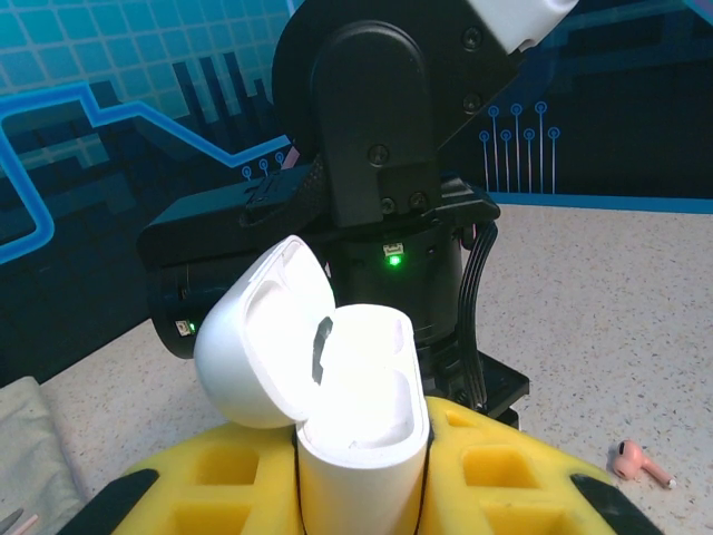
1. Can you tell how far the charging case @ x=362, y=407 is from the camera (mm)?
72 millimeters.
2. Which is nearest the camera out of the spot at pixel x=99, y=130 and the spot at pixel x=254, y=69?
The spot at pixel x=99, y=130.
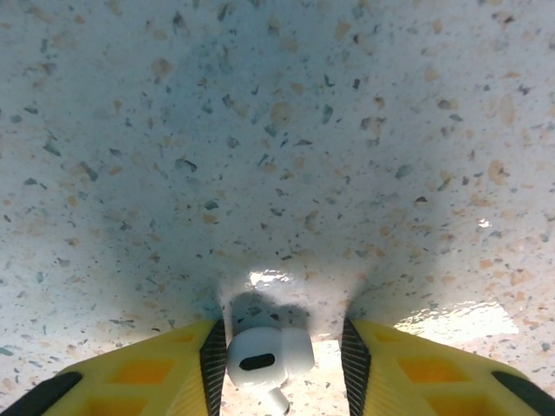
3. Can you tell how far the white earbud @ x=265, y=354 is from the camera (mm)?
81 millimeters.
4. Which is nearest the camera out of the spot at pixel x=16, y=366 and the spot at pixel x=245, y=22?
The spot at pixel x=245, y=22.
